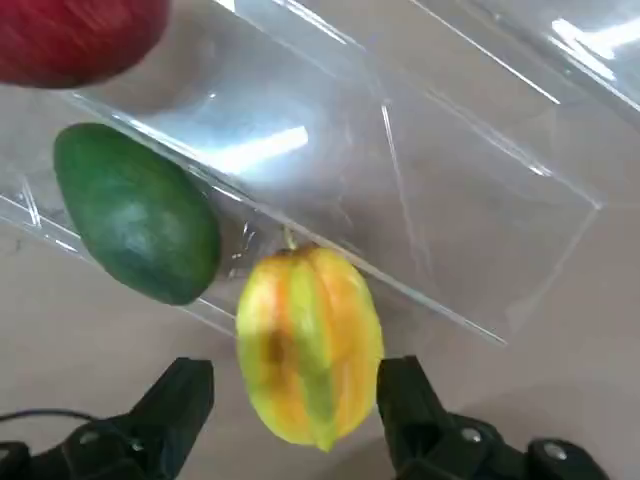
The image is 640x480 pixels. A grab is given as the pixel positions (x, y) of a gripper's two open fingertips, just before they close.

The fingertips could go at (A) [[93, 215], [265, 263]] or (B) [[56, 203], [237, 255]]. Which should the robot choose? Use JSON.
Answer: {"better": "B", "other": "finger_hits_object"}

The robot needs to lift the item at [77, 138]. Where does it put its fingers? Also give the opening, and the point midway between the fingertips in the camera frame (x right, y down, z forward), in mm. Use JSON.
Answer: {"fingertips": [[82, 249], [212, 165]], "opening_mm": 77, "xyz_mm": [-87, -18, 189]}

